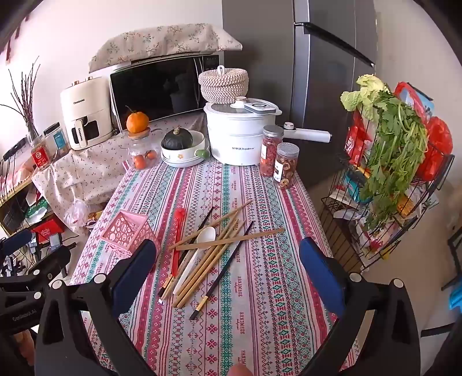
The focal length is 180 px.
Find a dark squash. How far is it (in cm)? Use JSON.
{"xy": [177, 139], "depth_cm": 53.6}
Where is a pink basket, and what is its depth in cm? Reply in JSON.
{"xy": [127, 234], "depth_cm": 32.5}
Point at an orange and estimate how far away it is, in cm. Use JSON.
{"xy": [137, 121], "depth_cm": 50.3}
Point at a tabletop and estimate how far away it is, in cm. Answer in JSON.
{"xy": [260, 304], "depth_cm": 26.0}
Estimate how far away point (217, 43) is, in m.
0.529
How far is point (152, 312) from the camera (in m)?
0.244
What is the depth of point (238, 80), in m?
0.469
